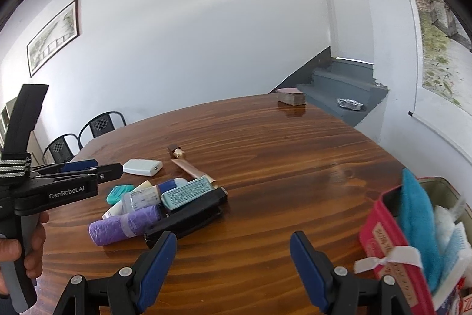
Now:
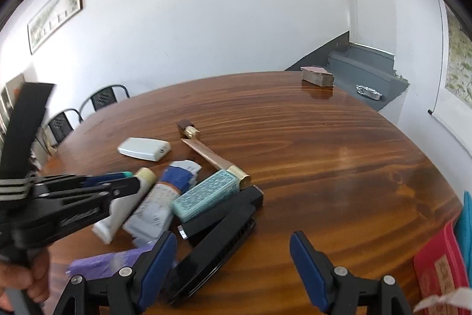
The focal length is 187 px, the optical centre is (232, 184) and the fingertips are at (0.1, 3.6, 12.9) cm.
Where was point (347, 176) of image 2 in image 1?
[297, 176]
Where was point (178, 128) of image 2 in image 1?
[168, 151]
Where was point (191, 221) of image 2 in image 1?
[174, 211]
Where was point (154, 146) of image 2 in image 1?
[150, 164]
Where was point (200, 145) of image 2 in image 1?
[185, 163]
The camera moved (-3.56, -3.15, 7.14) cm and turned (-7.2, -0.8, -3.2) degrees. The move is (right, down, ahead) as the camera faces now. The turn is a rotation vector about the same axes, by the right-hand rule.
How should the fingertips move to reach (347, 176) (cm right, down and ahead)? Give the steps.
Match in image 1: (297, 176)
Lens distortion: too large to triangulate
Depth ≈ 20.0 cm
Right of the camera ≈ 14.2 cm
Down from the camera ≈ -1.0 cm
From the fingertips = (right, down, depth) - fingertips = (14.2, -1.0, 20.0) - (0.1, 3.6, 12.9) = (14.1, -4.6, 7.1) cm
Is that point where the fingertips would close? no
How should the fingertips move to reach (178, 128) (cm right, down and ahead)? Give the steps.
Match in image 1: (168, 151)
Lens distortion: small
Corrected for the turn = (168, 151) rotated by (7.2, 0.8, 3.2) degrees = (172, 123)
Parallax in x = 172 - 178 = -6 px, too small to triangulate
Depth ≈ 31.2 cm
Right of the camera ≈ -9.6 cm
Down from the camera ≈ -10.0 cm
From the fingertips = (right, down, depth) - fingertips = (-9.6, -10.0, 31.2) - (0.1, 3.6, 12.9) = (-9.7, -13.6, 18.3) cm
Is that point where the fingertips would close? no
